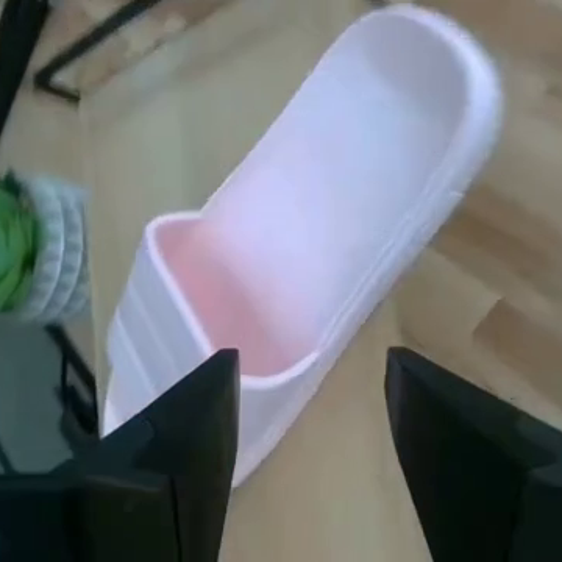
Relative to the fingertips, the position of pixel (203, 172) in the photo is higher.
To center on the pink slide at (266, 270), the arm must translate left.
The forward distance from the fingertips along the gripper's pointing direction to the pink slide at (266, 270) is 13.3 cm.
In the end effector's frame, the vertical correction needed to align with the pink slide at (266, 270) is 2.3 cm down.
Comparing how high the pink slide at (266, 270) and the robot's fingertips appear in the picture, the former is higher.
